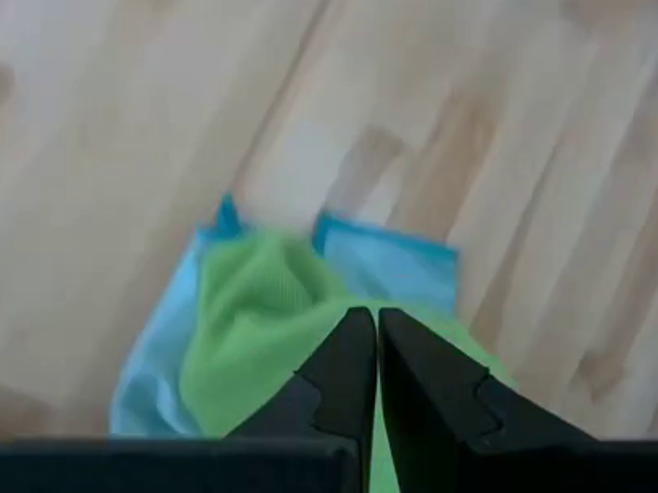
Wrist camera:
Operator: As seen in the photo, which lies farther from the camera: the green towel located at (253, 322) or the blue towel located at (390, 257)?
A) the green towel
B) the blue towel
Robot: B
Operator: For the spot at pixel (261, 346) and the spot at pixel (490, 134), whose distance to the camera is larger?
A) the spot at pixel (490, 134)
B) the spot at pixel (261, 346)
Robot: A
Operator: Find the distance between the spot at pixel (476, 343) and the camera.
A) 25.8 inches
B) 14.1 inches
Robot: B
